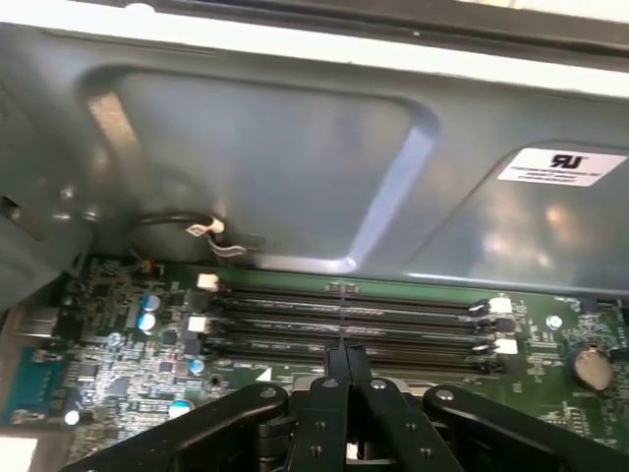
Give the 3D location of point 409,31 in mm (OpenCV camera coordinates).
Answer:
(18, -39, 72)

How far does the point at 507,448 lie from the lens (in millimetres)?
88

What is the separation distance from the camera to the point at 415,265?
0.192 m

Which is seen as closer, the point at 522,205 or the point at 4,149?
the point at 4,149

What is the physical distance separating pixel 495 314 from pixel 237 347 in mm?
129

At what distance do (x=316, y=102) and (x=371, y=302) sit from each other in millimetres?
128

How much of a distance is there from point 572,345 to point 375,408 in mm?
163

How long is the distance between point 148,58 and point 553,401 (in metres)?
0.229

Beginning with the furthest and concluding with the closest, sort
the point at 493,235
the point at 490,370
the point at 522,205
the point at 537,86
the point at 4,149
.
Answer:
the point at 490,370
the point at 493,235
the point at 522,205
the point at 4,149
the point at 537,86

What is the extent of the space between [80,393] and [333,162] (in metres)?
0.156

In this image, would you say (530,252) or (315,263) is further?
(315,263)

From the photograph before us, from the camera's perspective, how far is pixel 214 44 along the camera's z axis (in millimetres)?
68

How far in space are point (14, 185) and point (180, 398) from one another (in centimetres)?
11.3

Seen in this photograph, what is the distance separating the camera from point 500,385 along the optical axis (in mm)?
196

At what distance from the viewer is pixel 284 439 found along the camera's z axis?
0.100m

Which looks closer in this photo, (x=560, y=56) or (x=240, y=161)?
(x=560, y=56)

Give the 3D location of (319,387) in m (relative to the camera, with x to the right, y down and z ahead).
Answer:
(0.001, 0.042, 0.111)

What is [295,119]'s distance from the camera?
0.346 feet

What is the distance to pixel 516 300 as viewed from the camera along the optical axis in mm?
214

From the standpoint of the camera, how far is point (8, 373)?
161 mm

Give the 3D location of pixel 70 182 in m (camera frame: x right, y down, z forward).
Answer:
(-0.084, -0.020, 0.132)

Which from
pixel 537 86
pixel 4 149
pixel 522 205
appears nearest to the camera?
pixel 537 86

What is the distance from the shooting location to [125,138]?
4.50 inches
